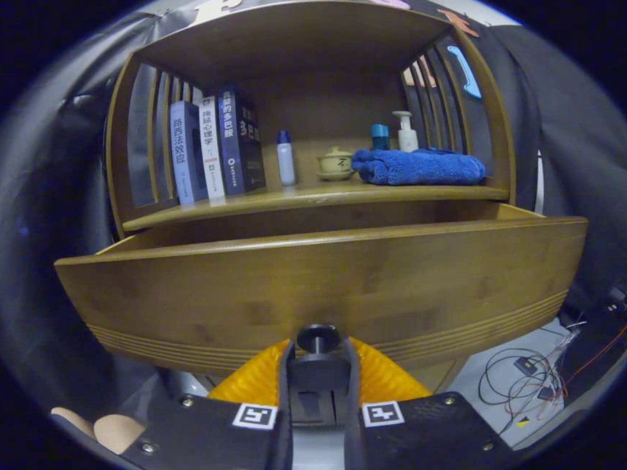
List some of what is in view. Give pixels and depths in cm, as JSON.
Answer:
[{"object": "folded blue towel", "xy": [418, 167], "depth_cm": 27.3}, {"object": "pump dispenser", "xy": [406, 131], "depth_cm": 45.9}, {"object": "lidded ceramic cup", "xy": [335, 162], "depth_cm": 46.1}, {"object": "small bottle", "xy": [285, 157], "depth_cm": 47.3}, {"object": "wooden cabinet", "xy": [316, 200], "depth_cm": 24.7}]

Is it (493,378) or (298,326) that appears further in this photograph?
(493,378)

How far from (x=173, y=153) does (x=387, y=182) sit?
39.4 centimetres

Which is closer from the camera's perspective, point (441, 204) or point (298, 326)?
point (298, 326)

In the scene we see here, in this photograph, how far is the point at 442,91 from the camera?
0.320 meters

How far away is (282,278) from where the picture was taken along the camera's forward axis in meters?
0.134

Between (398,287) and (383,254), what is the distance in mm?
27

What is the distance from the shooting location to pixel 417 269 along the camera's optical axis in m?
0.131

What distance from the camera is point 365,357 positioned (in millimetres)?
109

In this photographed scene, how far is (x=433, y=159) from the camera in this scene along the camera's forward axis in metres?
0.275

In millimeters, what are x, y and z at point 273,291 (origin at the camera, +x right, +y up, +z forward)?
(-24, -38, 136)

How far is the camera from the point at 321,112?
52.9 cm

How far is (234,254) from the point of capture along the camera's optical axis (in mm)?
132

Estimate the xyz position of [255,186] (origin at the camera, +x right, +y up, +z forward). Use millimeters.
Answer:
(-126, 121, 495)

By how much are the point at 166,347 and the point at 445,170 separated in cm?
38.4

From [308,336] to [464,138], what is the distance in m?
0.409

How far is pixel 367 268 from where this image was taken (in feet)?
0.431
